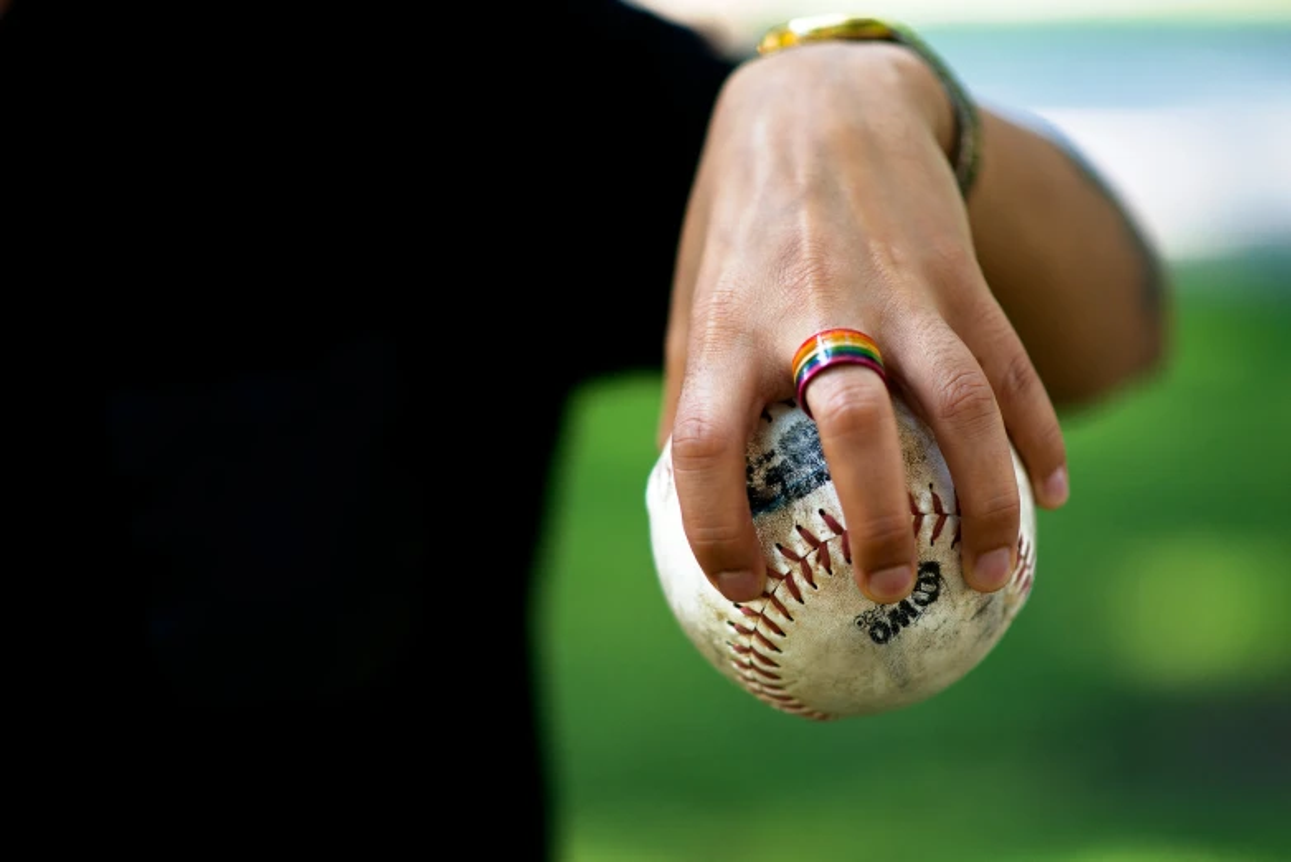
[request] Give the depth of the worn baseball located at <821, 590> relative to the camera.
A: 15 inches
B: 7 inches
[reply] A
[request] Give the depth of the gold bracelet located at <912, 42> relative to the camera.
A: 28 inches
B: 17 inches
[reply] B
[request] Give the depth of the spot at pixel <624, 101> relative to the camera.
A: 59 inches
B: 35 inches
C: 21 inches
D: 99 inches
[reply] C
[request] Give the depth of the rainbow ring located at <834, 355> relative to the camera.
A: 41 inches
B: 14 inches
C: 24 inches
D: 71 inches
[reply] B
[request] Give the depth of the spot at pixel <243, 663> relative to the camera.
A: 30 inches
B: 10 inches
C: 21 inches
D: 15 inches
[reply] C
